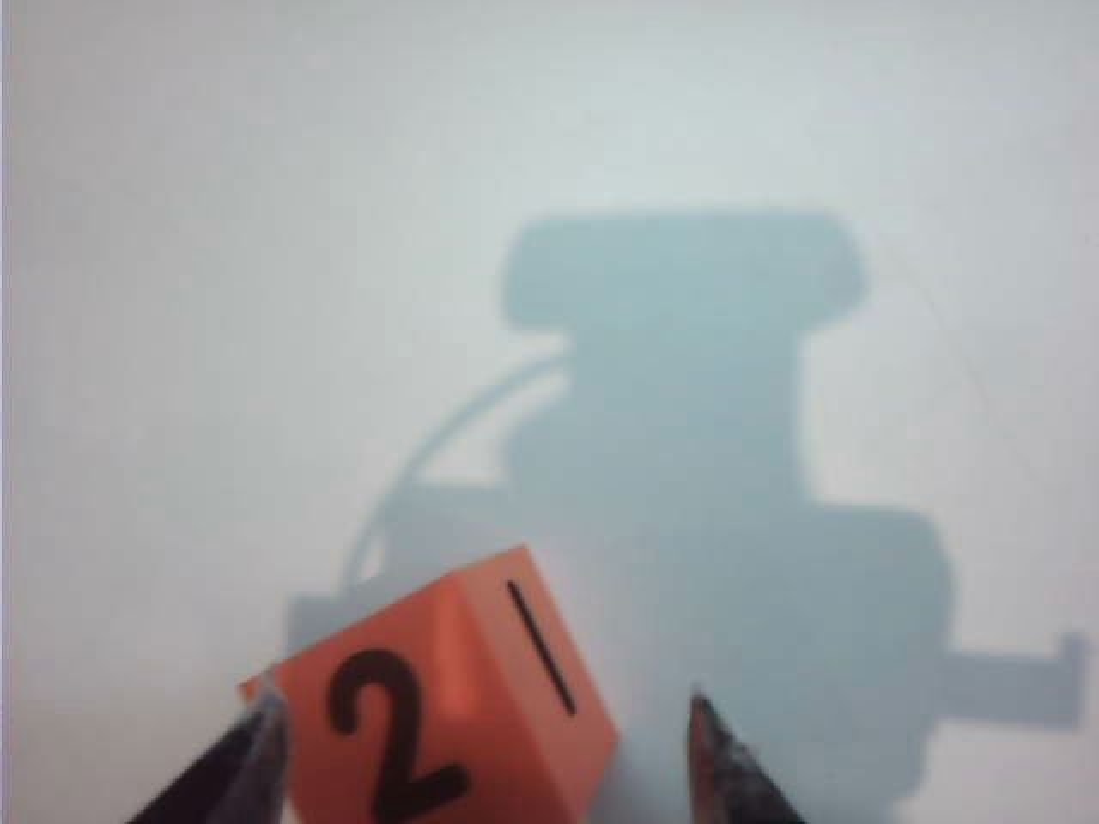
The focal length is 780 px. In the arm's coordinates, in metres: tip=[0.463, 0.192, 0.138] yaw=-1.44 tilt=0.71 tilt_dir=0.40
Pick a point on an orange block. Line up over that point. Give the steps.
Orange block: pixel (452, 708)
Spot straight below the gripper: (618, 615)
Gap right in the picture ≈ -0.023 m
Gap up in the picture ≈ -0.011 m
Picture right, in the arm's axes = (cos(yaw), sin(yaw)) = (cos(-1.44), sin(-1.44)) = (0.130, -0.991)
Picture up, in the arm's axes = (-sin(yaw), cos(yaw)) = (0.991, 0.130)
Move = gap right × picture right + gap up × picture up = -0.023 × (0.130, -0.991) + (-0.011) × (0.991, 0.130) = (-0.014, 0.021) m
New position = tip + move = (0.463, 0.192) + (-0.014, 0.021) = (0.449, 0.213) m
Length of the move = √((-0.014)² + 0.021²) = 0.025 m
Already lined up (within 0.02 m)? 0.025 ≥ 0.02, so no
